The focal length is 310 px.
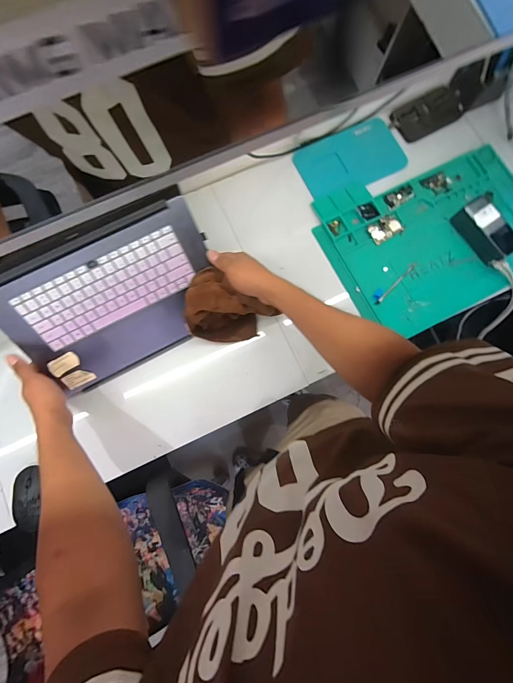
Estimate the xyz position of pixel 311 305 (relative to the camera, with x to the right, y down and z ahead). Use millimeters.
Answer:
(79, -52, 440)

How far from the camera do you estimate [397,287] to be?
630 mm

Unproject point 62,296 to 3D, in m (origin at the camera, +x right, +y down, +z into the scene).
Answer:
(-0.314, -0.072, 0.501)

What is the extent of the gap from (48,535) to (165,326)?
42.0 centimetres

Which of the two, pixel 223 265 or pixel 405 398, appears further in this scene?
pixel 223 265

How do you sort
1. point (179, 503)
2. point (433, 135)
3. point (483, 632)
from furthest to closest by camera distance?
point (179, 503) > point (433, 135) > point (483, 632)

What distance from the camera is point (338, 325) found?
405 millimetres

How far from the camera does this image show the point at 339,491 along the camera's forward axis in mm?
244

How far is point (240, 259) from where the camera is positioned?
517mm

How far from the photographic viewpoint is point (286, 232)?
79.4 cm

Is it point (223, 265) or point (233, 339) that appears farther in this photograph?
point (233, 339)

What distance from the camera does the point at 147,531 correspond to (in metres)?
0.786

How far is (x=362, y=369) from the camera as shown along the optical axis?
0.388 meters

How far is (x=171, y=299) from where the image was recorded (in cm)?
66.8

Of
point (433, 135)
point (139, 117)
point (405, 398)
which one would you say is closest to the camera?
point (405, 398)

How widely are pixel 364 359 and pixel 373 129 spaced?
582 millimetres

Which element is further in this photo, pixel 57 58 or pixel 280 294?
pixel 280 294

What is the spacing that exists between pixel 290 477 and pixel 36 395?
398 millimetres

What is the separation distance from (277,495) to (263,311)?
1.042 ft

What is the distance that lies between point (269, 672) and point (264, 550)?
0.095 m

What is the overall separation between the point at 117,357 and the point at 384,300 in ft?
1.798

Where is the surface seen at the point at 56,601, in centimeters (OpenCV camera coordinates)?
(-19.5, 25.5, 30.2)

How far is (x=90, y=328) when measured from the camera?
0.539 metres
